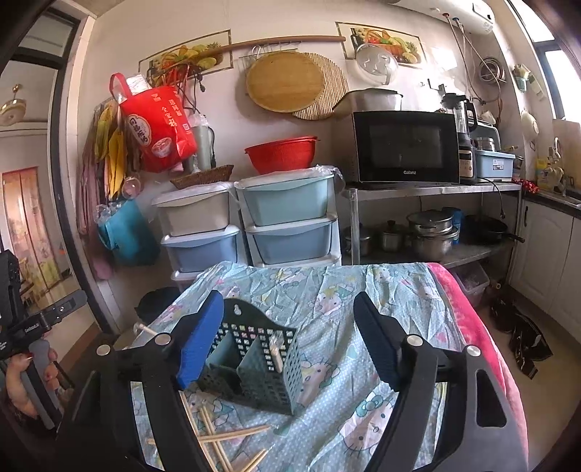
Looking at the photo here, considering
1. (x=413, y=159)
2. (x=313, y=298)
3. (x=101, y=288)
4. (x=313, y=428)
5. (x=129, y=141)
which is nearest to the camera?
(x=313, y=428)

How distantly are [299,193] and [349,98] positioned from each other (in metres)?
0.423

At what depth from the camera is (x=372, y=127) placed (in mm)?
655

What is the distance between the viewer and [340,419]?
23.0 centimetres

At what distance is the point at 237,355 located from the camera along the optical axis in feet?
1.046

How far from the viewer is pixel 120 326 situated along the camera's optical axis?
1.230 metres

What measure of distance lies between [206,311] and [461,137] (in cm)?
112.7

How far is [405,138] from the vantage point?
631 millimetres

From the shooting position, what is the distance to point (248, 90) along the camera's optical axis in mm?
889

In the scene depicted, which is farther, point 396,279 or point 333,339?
point 396,279

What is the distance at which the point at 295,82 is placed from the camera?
879 millimetres

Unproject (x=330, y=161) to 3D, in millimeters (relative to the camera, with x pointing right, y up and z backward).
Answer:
(210, 384, -1044)

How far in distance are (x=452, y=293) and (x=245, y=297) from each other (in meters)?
0.546

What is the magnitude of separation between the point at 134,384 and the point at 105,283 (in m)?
1.309

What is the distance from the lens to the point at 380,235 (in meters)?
1.046

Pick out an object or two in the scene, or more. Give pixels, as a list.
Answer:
- basket (254, 367)
- pale utensil handle (274, 352)

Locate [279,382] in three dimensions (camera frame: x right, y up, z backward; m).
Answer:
(-0.011, -0.174, -0.231)

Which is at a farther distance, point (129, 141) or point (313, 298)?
point (129, 141)
